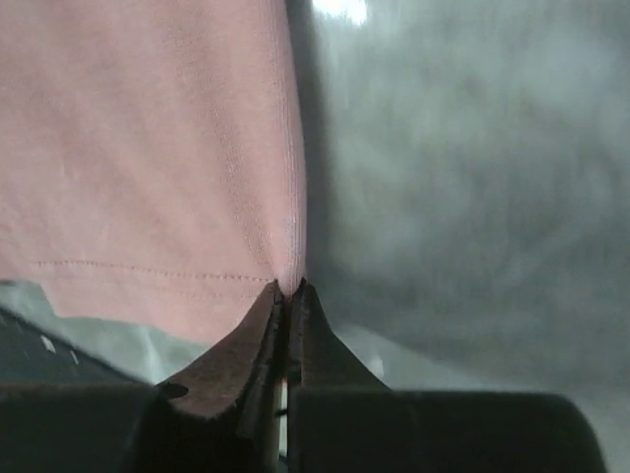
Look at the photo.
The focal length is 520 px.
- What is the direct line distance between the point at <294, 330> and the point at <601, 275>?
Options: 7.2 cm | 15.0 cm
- 7.2 cm
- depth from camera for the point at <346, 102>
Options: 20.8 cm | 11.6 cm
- 11.6 cm
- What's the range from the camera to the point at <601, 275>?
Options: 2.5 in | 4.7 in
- 4.7 in
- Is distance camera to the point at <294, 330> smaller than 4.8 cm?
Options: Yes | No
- No
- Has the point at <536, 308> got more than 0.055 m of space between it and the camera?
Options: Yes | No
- Yes
